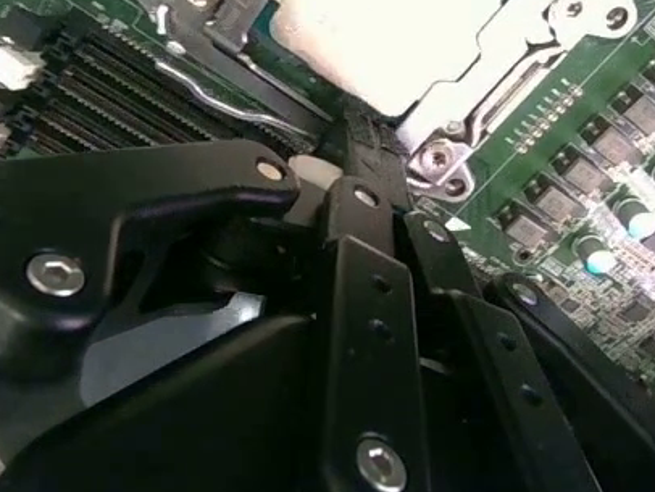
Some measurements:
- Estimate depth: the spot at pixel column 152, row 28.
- 14.4 centimeters
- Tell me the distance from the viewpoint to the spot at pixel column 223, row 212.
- 10.1 centimeters
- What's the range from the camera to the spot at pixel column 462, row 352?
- 9.3 centimeters
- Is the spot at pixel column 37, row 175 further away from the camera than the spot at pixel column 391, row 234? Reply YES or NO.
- NO
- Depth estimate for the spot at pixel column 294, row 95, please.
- 15.0 centimeters
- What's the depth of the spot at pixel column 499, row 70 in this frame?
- 14.7 centimeters
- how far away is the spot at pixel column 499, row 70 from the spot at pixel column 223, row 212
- 8.1 centimeters
